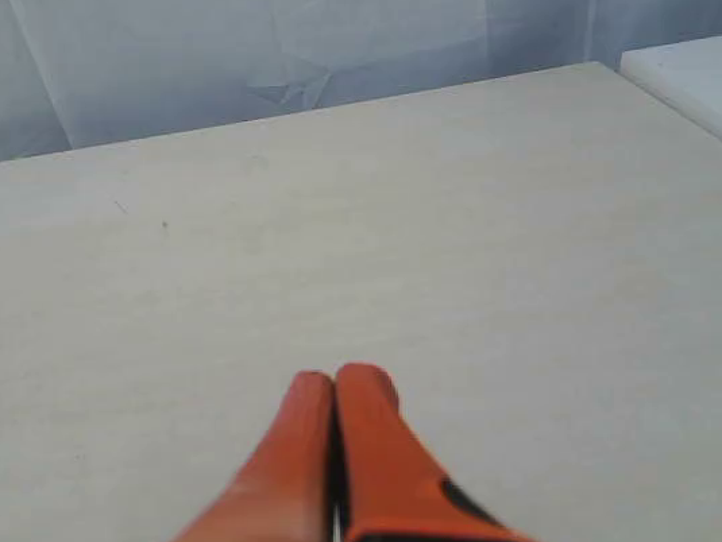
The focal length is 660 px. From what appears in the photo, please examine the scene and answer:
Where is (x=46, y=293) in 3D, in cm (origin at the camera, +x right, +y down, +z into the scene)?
(-21.5, 1.5, 44.9)

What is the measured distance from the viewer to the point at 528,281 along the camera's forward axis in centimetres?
41.6

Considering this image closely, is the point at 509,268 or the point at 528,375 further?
the point at 509,268

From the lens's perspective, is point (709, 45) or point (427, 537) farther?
point (709, 45)

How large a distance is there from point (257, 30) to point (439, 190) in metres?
0.28

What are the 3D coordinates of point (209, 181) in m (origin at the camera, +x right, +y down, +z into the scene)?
(-0.129, -0.077, 0.561)

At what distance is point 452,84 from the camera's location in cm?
72.6

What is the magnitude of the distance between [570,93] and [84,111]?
18.97 inches

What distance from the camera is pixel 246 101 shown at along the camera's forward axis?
69.4 cm

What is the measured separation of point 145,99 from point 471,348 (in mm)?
466

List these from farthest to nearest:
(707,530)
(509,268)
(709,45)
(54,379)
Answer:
(709,45), (509,268), (54,379), (707,530)

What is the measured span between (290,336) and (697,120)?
41.0cm

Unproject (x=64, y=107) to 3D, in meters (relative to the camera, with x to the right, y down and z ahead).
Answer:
(-0.302, -0.167, 0.661)

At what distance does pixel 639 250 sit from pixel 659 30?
1.381 ft

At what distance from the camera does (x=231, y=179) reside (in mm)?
559

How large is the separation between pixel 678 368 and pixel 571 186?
0.19m

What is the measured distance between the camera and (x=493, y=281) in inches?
16.48

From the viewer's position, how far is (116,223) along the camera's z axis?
0.52 m

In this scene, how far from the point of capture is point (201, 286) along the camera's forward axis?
0.44m

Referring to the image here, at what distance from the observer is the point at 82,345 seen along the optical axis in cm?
40.2

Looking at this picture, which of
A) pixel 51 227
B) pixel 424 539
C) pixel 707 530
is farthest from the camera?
pixel 51 227

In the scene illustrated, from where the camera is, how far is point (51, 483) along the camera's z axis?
0.32 metres
